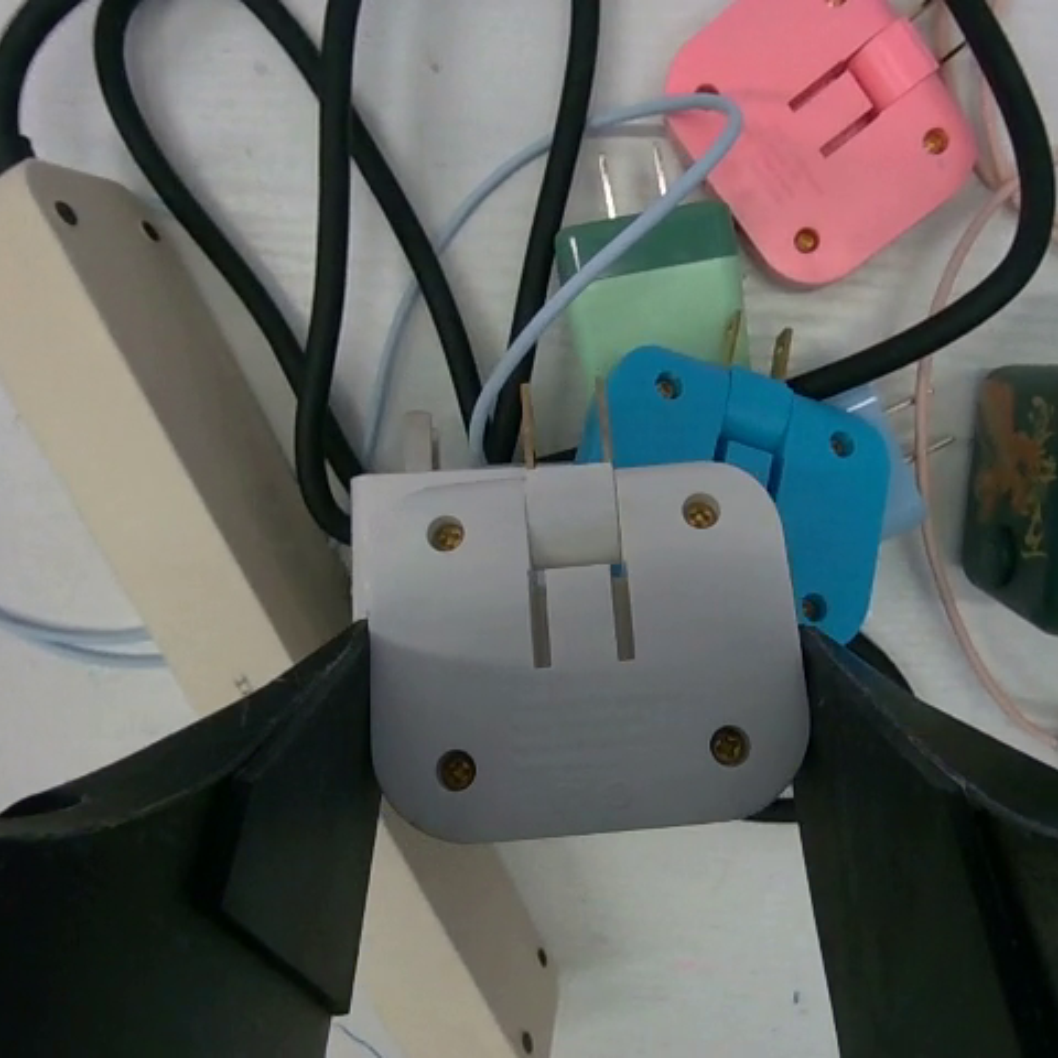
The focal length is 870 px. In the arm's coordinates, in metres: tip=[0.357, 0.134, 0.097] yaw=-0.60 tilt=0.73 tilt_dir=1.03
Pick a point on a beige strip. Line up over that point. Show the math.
Beige strip: pixel (120, 441)
Going straight down, the gripper lands at: (591, 646)
Offset right in the image ≈ -0.103 m
Offset up in the image ≈ 0.034 m
Image right, in the arm's axes = (cos(yaw), sin(yaw)) = (cos(-0.60), sin(-0.60)) = (0.825, -0.565)
Image up, in the arm's axes = (-sin(yaw), cos(yaw)) = (0.565, 0.825)
Move = offset right × image right + offset up × image up = -0.103 × (0.825, -0.565) + 0.034 × (0.565, 0.825) = (-0.066, 0.086) m
Target = tip + move = (0.357, 0.134) + (-0.066, 0.086) = (0.291, 0.220) m
Length of the move = √((-0.066)² + 0.086²) = 0.108 m
Already lined up (within 0.02 m)? 0.108 ≥ 0.02, so no
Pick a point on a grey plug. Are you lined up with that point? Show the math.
Grey plug: pixel (583, 618)
Going straight down, the gripper lands at: (591, 646)
Offset right in the image ≈ 0.000 m
Offset up in the image ≈ 0.009 m
Image right, in the arm's axes = (cos(yaw), sin(yaw)) = (cos(-0.60), sin(-0.60)) = (0.825, -0.565)
Image up, in the arm's axes = (-sin(yaw), cos(yaw)) = (0.565, 0.825)
Move = offset right × image right + offset up × image up = 0.000 × (0.825, -0.565) + 0.009 × (0.565, 0.825) = (0.005, 0.007) m
Target = tip + move = (0.357, 0.134) + (0.005, 0.007) = (0.362, 0.141) m
Length of the move = √(0.005² + 0.007²) = 0.009 m
Lined up (within 0.02 m)? 0.009 < 0.02, so yes
